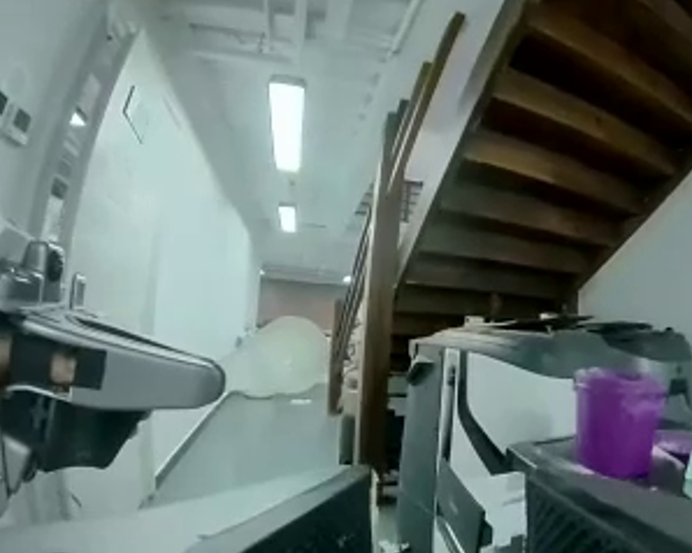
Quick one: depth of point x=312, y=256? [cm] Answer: about 408.9 centimetres
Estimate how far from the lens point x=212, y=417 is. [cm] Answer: about 351.7 centimetres
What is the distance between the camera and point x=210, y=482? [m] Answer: about 2.090 metres
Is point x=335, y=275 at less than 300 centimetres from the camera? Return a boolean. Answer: false
